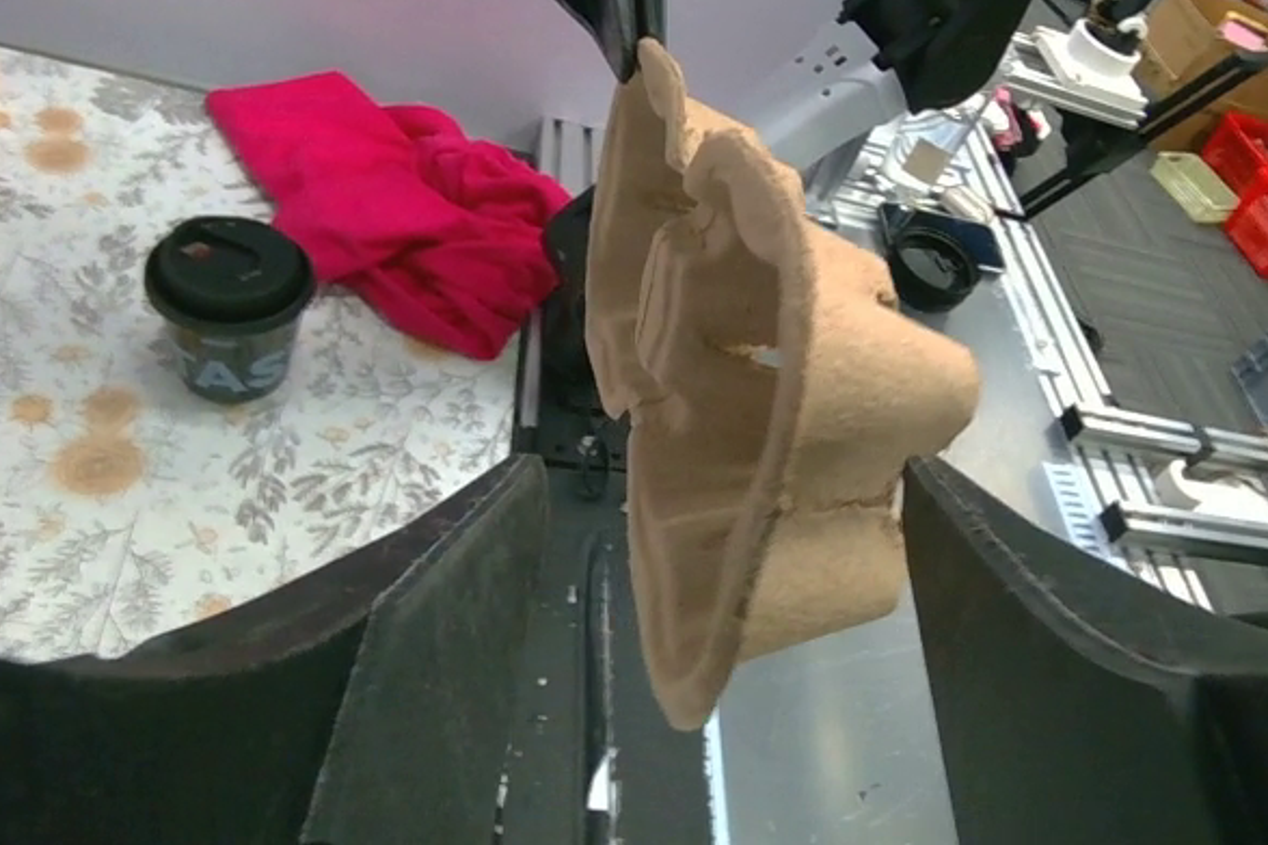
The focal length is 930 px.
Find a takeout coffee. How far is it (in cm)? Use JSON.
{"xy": [230, 301], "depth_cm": 51.8}
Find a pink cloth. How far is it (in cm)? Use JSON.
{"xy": [392, 217], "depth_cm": 69.0}
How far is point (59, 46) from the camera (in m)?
0.798
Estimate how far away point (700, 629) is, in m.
0.160
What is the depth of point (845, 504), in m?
0.165
